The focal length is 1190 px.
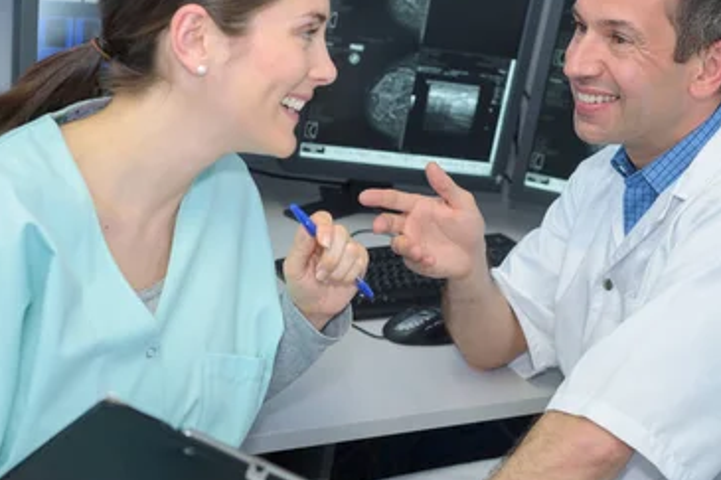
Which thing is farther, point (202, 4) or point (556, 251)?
point (556, 251)

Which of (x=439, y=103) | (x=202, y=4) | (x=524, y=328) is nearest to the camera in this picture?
(x=202, y=4)

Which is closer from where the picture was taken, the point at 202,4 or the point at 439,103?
the point at 202,4

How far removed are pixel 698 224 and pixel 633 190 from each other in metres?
0.24

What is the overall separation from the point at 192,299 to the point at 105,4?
320 mm

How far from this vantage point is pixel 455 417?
151 centimetres

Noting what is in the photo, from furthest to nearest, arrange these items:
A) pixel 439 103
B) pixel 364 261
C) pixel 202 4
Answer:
pixel 439 103, pixel 364 261, pixel 202 4

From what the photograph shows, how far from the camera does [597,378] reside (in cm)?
122

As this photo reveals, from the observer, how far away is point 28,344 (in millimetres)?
1106

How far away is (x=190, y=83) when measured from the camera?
3.91ft

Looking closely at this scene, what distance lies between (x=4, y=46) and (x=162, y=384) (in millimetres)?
906

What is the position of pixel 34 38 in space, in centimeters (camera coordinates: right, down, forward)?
(-47, -29, 170)

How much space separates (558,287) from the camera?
1.65m

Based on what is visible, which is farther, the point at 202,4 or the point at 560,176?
the point at 560,176

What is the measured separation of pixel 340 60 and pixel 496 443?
2.32 feet

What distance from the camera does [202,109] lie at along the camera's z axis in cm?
120

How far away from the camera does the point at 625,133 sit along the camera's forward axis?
1502 millimetres

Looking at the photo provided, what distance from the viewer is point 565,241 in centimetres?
167

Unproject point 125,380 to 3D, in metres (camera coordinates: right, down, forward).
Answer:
(-0.23, 0.14, 1.18)

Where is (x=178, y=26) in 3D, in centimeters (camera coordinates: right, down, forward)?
(-18, -21, 116)

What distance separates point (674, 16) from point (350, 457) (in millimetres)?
943

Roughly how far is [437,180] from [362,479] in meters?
0.68

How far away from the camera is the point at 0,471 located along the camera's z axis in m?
1.14
